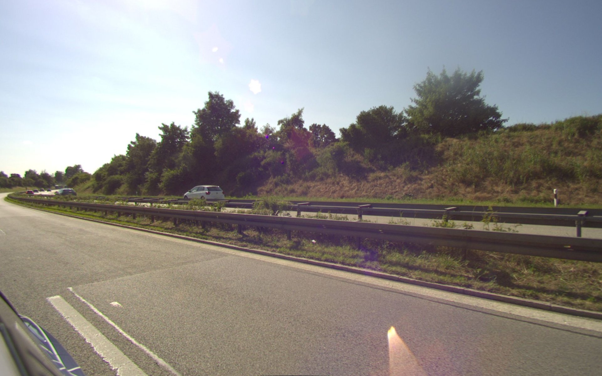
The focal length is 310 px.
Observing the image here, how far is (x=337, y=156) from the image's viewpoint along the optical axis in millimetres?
32480

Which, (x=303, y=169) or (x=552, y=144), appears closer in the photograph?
(x=552, y=144)

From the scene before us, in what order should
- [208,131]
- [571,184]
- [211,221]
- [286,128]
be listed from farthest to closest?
[208,131], [286,128], [571,184], [211,221]

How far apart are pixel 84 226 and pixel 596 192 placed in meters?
26.7

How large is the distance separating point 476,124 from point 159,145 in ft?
180

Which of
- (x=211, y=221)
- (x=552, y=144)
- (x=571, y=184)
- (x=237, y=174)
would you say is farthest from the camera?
(x=237, y=174)

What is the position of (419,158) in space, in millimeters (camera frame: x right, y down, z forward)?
(10923, -2470, 27808)

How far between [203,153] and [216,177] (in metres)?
4.56

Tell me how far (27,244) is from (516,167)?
26.1m

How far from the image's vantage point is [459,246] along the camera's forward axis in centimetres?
488

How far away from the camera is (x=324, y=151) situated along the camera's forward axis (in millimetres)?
36571

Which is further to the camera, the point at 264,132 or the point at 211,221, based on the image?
the point at 264,132

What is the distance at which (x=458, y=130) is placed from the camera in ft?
96.0

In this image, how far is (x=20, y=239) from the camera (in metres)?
10.2

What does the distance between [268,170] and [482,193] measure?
23.6m

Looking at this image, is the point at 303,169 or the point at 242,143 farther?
the point at 242,143

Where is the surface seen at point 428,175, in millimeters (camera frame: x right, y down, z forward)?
(10688, -904, 25218)

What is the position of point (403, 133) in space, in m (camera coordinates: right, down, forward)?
(11.17, -5.45, 32.65)

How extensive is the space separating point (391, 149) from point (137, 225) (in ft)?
78.6

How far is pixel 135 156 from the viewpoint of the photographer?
219ft

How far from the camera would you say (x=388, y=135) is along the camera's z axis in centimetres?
3154

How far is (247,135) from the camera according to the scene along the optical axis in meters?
44.6

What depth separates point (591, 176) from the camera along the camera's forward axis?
18.5 metres
